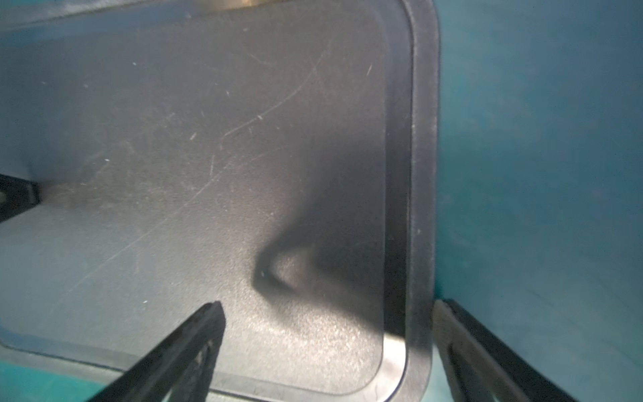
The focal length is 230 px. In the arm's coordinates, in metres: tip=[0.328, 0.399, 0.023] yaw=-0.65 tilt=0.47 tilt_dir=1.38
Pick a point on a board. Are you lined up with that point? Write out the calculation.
Board: pixel (174, 139)
Where the gripper would land: (334, 317)
Error right in the image ≈ -0.082 m
Error up in the image ≈ 0.076 m
Image right, in the arm's axes = (cos(yaw), sin(yaw)) = (cos(-0.65), sin(-0.65)) = (0.796, -0.605)
Image up, in the arm's axes = (-sin(yaw), cos(yaw)) = (0.605, 0.796)
Move = error right * image right + error up * image up = -0.082 * (0.796, -0.605) + 0.076 * (0.605, 0.796) = (-0.019, 0.110) m
Target = tip + move = (0.328, 0.399) + (-0.019, 0.110) = (0.309, 0.509) m
Distance to move = sqrt((-0.019)^2 + 0.110^2) = 0.112 m
Lined up (within 0.02 m)? 0.112 >= 0.02, so no
